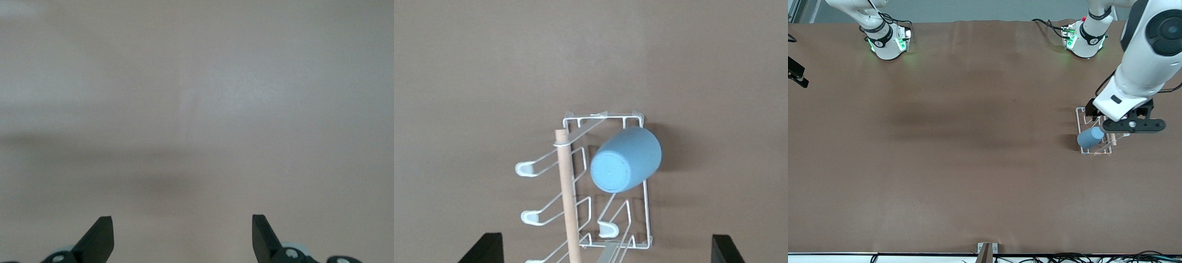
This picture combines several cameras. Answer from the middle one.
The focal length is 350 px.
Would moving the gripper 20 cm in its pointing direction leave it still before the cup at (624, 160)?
Yes
